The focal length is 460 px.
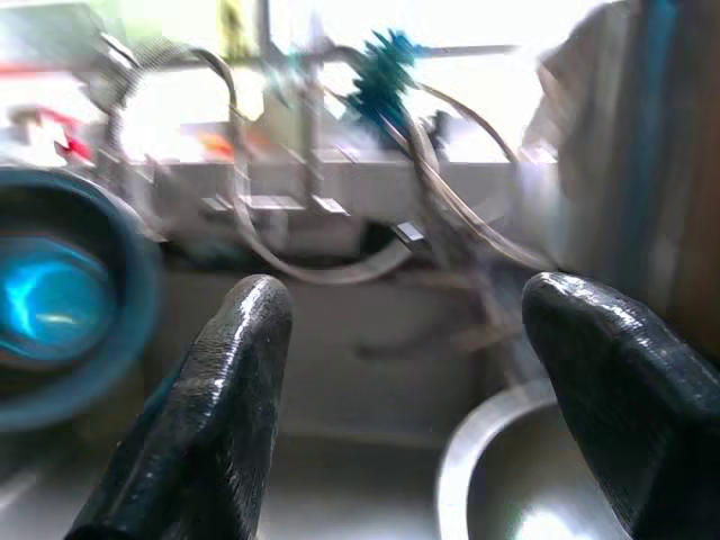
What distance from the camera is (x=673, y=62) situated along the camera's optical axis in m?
0.272

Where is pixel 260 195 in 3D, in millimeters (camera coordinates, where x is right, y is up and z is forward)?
(-127, 86, 568)

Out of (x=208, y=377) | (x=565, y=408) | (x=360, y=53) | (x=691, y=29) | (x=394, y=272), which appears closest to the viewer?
(x=208, y=377)

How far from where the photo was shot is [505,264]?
0.488 meters

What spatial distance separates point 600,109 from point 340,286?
1.106 feet

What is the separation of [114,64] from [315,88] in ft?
0.913

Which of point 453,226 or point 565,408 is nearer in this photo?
point 565,408

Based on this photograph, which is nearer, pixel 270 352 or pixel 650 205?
pixel 270 352

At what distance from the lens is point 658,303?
0.304 m

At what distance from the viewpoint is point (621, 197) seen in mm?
301

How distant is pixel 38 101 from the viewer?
597mm

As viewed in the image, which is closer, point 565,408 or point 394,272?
point 565,408

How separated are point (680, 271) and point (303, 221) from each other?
0.396m

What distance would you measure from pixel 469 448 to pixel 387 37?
318 millimetres

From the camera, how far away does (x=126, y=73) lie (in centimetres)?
59.7

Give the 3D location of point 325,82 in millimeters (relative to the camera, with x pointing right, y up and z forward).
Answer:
(-40, 209, 517)

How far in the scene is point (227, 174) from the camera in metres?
0.576

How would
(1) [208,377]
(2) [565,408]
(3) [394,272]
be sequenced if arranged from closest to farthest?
(1) [208,377] < (2) [565,408] < (3) [394,272]

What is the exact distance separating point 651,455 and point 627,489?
10 millimetres

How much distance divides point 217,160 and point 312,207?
0.142m

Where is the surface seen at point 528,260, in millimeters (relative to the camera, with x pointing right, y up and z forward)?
(176, 3, 468)

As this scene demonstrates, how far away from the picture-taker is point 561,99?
0.383 m

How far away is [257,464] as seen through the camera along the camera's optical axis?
0.070m
